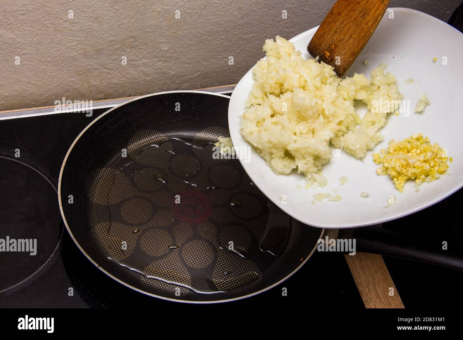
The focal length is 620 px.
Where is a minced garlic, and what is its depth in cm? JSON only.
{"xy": [412, 161], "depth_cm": 56.1}
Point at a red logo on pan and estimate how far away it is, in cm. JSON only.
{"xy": [192, 207], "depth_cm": 69.4}
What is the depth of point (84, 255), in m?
0.648
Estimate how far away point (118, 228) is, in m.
0.673
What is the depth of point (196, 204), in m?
0.697
